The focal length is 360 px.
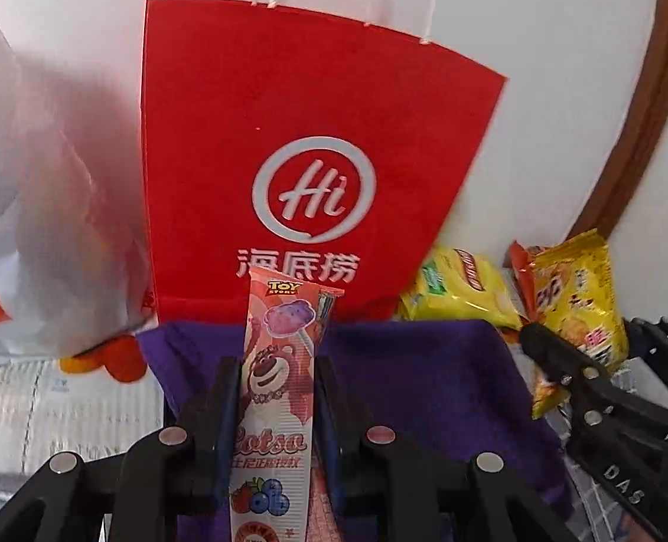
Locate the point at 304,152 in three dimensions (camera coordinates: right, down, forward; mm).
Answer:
(-17, -74, 218)

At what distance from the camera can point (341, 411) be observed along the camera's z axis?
0.288ft

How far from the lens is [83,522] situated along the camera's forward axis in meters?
0.046

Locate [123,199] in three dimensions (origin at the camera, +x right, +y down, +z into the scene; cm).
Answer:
(-19.6, -7.0, 29.6)

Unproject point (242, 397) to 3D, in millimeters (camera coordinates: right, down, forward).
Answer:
(-26, 38, 101)

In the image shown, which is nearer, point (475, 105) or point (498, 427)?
point (475, 105)

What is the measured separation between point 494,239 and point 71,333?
1.810 feet

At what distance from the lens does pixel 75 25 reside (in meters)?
0.181

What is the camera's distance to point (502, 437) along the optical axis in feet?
0.993

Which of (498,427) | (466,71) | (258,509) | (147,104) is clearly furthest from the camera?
(498,427)

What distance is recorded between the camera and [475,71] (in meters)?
0.199

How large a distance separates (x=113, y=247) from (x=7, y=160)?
0.127 m

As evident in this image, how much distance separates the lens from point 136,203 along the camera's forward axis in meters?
0.303

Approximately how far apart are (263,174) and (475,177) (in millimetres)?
315

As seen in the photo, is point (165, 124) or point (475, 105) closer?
point (165, 124)

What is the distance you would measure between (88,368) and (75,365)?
0.014 metres

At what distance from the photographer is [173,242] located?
0.236m

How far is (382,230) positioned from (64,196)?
23.2 cm

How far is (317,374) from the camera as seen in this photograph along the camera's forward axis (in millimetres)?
108

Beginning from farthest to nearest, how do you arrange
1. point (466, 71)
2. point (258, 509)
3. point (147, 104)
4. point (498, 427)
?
point (498, 427) → point (466, 71) → point (147, 104) → point (258, 509)

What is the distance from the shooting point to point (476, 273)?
1.426 feet

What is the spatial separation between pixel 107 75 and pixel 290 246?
0.688 ft
